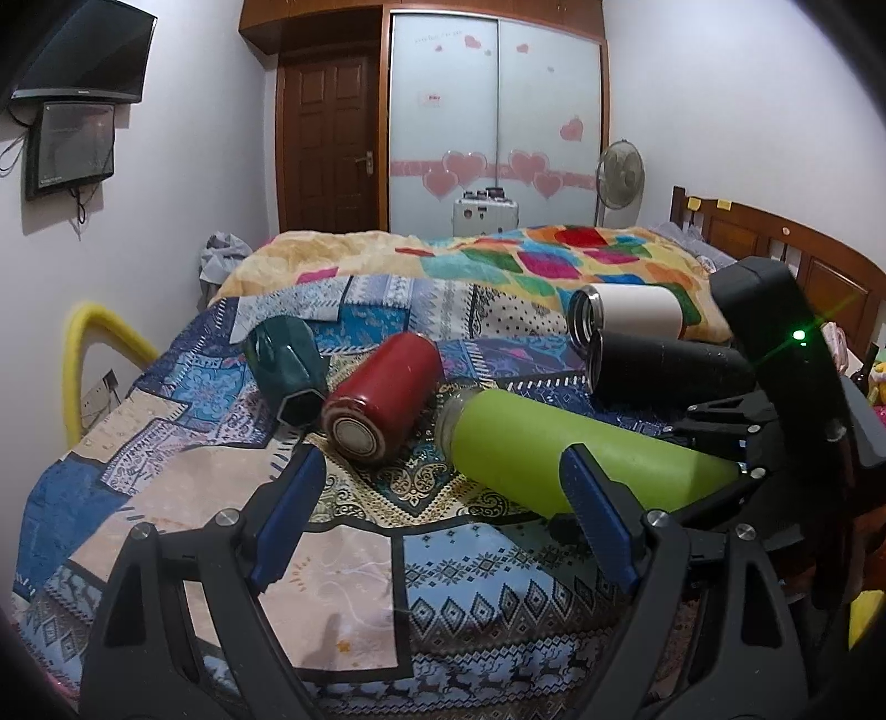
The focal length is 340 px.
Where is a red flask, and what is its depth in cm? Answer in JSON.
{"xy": [370, 414], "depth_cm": 20.3}
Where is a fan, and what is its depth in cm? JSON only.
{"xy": [619, 168], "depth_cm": 150.0}
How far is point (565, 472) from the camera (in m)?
0.11
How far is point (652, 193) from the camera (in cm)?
156.2
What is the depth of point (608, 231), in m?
1.12
